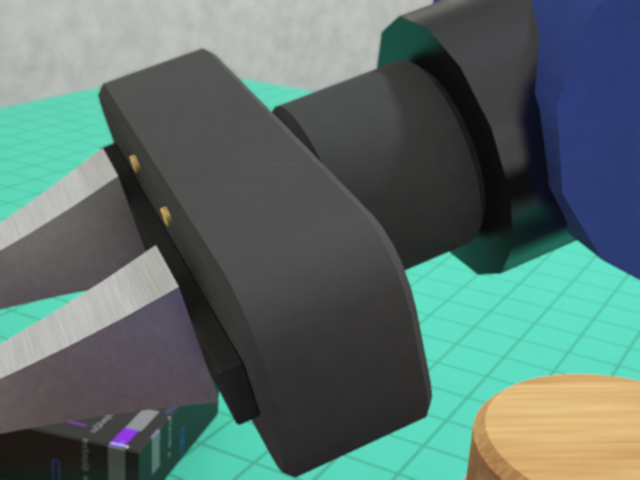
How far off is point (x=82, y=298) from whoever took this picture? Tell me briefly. Approximately 9.8 inches.
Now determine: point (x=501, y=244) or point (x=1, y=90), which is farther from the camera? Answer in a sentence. Point (x=1, y=90) is further.
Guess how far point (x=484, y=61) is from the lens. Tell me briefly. Around 10.4 inches.
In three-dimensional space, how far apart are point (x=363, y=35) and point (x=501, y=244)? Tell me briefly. ~140.7 inches
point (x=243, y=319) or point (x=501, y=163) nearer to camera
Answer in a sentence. That's point (x=243, y=319).
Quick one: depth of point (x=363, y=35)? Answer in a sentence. I'd say 148.6 inches.
